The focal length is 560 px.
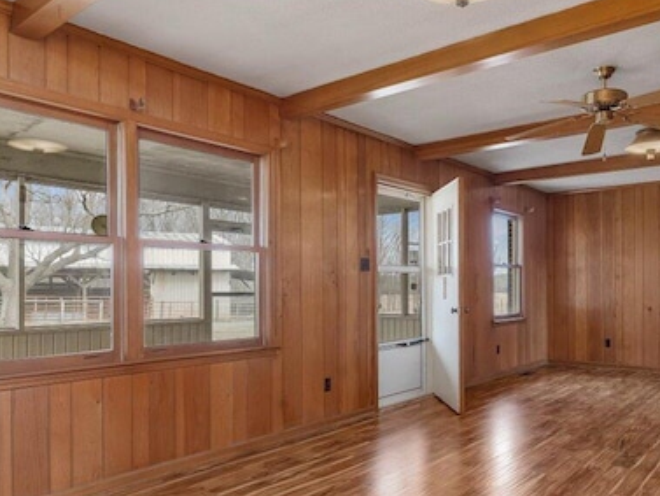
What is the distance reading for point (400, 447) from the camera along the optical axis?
3835 millimetres

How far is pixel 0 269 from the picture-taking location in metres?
3.23

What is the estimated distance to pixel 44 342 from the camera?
11.1 feet

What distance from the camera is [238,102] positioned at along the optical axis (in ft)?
13.5

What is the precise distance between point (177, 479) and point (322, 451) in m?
0.95

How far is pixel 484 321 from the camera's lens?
6.38 meters

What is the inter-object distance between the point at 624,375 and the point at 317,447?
4413 millimetres

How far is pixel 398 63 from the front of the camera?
3.53m

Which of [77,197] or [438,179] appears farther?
[438,179]

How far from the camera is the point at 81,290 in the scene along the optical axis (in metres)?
3.47

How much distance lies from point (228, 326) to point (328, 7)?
88.4 inches

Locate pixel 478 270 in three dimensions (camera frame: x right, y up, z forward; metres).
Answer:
(1.76, -0.27, 6.36)

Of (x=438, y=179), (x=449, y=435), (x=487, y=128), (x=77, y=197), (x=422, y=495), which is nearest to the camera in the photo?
(x=422, y=495)

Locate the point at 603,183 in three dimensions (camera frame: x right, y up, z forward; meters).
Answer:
(3.58, 0.85, 6.92)

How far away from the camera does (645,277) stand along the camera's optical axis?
263 inches

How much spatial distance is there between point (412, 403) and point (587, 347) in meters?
3.35

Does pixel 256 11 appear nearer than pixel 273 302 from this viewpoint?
Yes

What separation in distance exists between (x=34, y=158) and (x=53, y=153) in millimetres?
102

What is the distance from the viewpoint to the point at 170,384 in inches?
143

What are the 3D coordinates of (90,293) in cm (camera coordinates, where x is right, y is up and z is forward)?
(-135, -28, 348)

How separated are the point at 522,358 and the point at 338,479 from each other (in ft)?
14.9

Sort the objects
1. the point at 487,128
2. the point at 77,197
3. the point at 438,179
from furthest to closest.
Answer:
1. the point at 438,179
2. the point at 487,128
3. the point at 77,197

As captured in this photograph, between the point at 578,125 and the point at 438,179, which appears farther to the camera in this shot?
the point at 438,179
